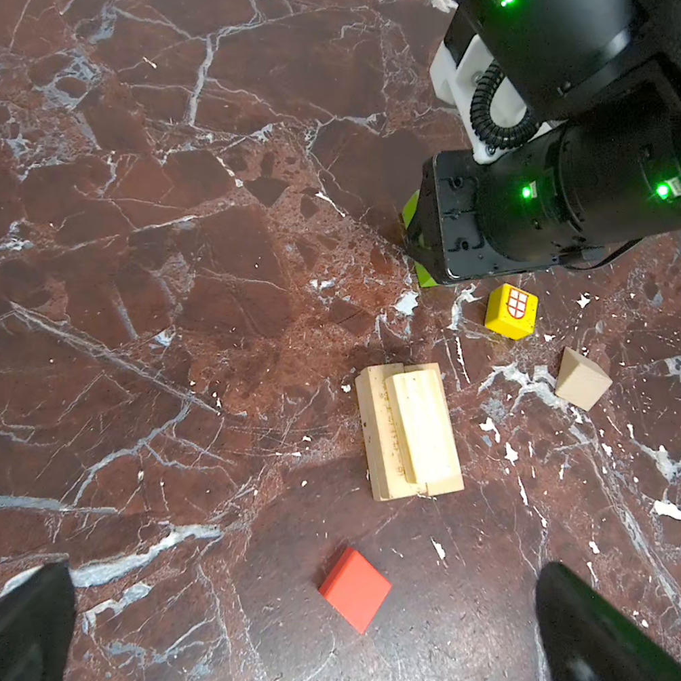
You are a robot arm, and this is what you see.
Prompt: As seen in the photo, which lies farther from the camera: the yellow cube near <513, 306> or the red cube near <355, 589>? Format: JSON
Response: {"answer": "yellow cube"}

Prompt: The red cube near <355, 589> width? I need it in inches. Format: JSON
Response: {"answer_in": 1.4}

